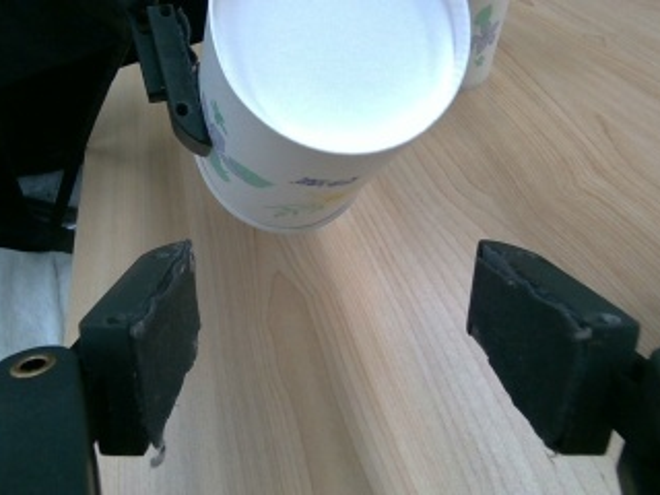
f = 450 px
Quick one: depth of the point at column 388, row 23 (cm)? It's about 9.6 centimetres away.
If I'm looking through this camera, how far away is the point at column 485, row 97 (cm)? The camera is 32.6 centimetres from the point at column 485, row 97.
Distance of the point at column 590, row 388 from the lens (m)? The depth is 0.070 metres.
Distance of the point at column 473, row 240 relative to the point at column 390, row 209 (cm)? That's roughly 5.1 centimetres.
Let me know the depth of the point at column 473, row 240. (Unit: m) About 0.248 metres.
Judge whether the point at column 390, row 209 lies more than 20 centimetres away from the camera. yes
